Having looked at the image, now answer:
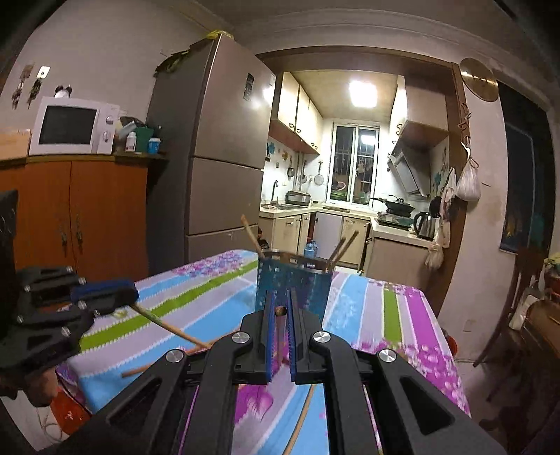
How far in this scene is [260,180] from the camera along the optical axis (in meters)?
1.291

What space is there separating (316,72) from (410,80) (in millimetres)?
1064

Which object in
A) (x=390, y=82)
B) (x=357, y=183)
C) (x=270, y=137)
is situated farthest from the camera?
(x=357, y=183)

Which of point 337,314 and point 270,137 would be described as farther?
point 270,137

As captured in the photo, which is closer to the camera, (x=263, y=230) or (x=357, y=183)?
(x=263, y=230)

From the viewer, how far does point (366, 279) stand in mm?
711

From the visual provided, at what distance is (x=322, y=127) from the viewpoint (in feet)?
10.398

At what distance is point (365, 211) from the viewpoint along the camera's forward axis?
3064 mm

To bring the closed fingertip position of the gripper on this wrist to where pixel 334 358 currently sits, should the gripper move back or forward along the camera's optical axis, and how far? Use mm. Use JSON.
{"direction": "back", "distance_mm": 62}

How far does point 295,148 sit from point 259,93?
206.7 centimetres

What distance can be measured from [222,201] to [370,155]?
296.6cm

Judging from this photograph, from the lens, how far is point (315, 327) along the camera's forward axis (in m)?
0.090

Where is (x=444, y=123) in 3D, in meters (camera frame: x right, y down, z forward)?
(1.240, -0.862, 1.083)

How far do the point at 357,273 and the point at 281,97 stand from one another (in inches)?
92.11

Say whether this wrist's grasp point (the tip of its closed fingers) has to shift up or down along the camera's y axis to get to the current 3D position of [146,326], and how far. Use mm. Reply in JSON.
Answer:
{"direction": "down", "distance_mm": 132}

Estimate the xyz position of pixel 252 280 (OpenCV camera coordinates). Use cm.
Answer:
(-7.6, 12.3, 62.0)

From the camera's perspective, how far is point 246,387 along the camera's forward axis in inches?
9.73

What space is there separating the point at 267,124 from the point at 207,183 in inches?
24.06

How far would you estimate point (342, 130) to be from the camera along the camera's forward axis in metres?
3.175

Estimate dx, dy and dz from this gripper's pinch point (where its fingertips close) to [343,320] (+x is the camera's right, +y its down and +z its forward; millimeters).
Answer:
(141, 146, 312)

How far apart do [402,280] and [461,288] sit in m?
0.489

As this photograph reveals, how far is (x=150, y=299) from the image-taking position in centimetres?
42.6

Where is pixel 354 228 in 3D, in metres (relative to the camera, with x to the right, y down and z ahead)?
(1.046, -0.146, 2.860)

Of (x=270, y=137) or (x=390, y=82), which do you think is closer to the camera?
(x=390, y=82)

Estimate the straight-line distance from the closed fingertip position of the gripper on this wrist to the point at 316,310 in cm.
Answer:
27.5

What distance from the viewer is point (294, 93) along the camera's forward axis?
6.516ft

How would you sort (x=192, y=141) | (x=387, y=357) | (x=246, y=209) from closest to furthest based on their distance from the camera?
1. (x=387, y=357)
2. (x=192, y=141)
3. (x=246, y=209)
